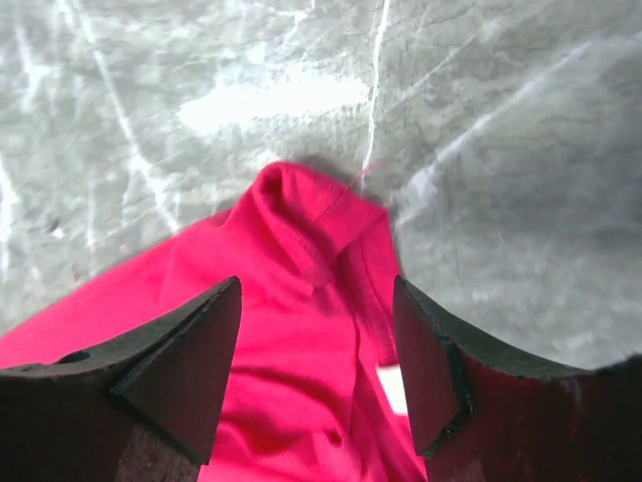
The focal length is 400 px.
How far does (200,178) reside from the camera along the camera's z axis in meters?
0.210

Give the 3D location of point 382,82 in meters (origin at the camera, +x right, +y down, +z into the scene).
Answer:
(0.023, -0.067, 0.168)

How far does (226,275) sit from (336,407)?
94 millimetres

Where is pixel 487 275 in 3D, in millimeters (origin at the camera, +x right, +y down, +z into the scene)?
(74, 17, 184)

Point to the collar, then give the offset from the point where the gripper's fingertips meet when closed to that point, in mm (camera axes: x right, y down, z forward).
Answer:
[302, 215], offset (-8, -30, 41)

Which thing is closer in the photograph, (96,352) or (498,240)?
(96,352)

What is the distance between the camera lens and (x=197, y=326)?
3.92 inches

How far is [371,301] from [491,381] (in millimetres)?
142

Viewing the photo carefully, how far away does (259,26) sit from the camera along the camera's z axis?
6.87 inches

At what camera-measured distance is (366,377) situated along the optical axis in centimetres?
21.3

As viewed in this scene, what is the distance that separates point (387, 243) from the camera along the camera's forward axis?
0.628 ft

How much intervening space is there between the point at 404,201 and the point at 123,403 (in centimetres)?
14.4

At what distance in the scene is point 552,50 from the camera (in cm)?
14.7

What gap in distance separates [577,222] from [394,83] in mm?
97

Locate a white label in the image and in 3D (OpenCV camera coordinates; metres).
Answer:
[391,386], at (0.032, 0.074, 0.199)

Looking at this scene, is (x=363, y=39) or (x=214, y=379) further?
(x=363, y=39)

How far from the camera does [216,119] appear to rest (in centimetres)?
19.6

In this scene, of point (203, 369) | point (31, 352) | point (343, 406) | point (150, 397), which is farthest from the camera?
point (31, 352)

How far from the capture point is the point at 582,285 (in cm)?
17.3
